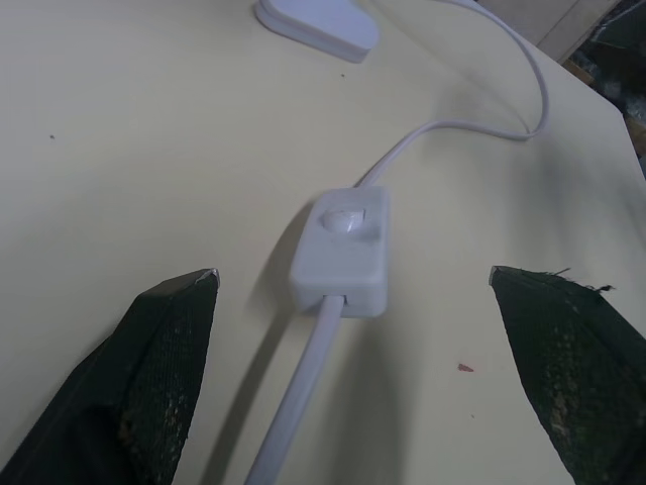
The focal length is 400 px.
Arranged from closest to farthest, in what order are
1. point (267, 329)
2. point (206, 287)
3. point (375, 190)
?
point (206, 287), point (267, 329), point (375, 190)

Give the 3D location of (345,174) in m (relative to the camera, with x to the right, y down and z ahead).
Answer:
(0.009, -0.029, 0.171)

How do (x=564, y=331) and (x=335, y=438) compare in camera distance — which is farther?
(x=335, y=438)

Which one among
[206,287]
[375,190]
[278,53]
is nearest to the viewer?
[206,287]

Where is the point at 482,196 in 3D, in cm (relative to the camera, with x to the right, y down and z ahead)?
(8.8, -2.5, 21.9)

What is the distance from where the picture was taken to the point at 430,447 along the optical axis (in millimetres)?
116

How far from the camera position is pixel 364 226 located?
121mm

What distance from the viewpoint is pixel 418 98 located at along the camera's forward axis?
257 mm

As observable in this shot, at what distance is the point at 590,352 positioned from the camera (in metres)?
0.066

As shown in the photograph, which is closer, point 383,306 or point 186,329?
point 186,329

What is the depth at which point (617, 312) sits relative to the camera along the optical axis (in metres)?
0.070

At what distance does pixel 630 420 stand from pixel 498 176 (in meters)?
0.204

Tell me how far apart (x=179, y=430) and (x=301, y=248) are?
0.058 metres

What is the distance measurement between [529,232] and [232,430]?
7.50 inches

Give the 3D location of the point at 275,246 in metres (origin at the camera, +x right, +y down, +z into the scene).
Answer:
(-0.016, 0.001, 0.133)

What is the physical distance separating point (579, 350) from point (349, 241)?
62 mm

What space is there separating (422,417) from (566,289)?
0.207 feet

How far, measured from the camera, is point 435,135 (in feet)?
0.769

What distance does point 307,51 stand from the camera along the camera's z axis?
228mm

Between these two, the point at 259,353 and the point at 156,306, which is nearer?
the point at 156,306

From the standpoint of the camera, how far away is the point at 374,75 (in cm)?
24.9

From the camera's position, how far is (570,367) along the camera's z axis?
71mm

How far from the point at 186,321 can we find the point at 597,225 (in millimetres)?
292
